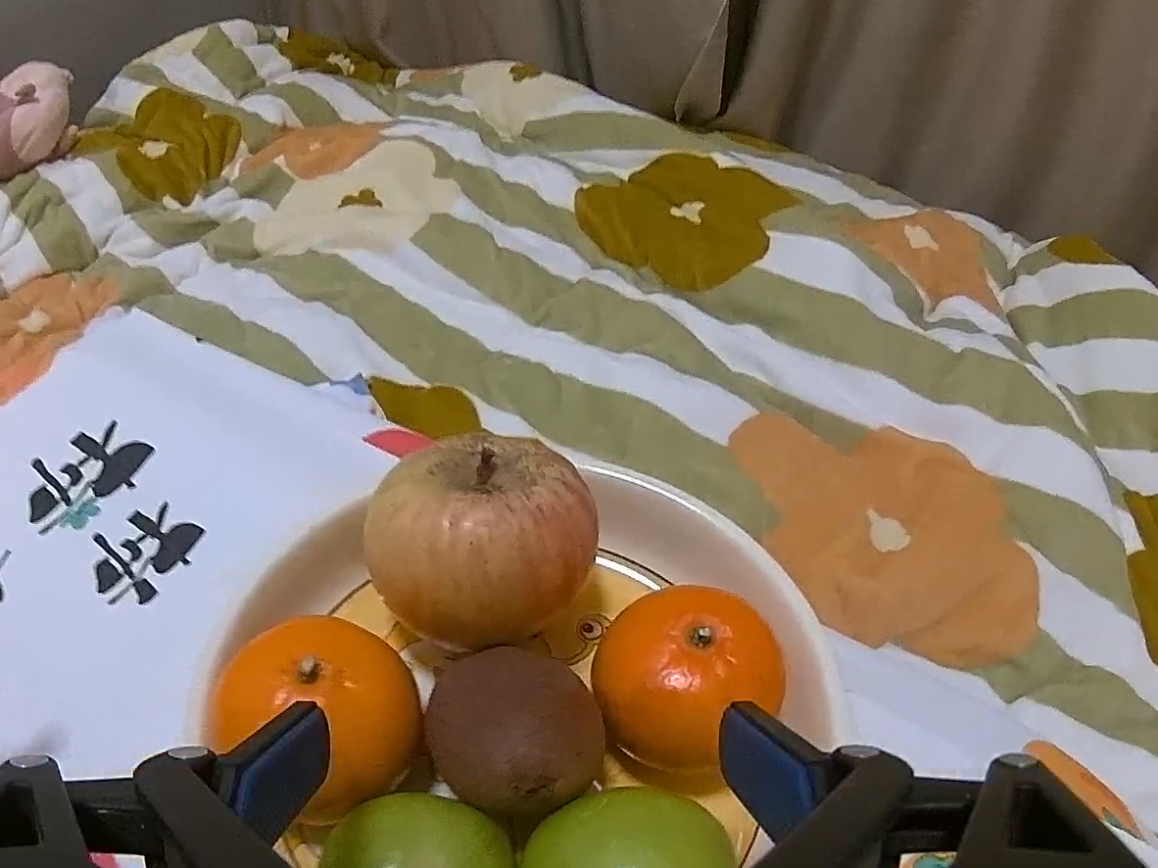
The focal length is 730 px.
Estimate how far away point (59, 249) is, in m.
0.796
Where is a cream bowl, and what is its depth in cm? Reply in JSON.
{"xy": [704, 516], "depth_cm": 25.2}
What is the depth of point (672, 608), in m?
0.211
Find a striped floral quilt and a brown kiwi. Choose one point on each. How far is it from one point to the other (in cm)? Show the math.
Striped floral quilt: at (704, 262), depth ≈ 71.8 cm
Brown kiwi: at (513, 729), depth ≈ 18.0 cm
Difference across the image ≈ 39.6 cm
Depth difference = 71.8 - 18.0 = 53.8 cm
Distance = √(difference across the image² + depth difference²) = √(39.6² + 53.8²) = 66.8 cm
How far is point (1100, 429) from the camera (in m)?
0.617
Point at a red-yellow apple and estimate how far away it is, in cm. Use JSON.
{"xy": [481, 538], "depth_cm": 20.6}
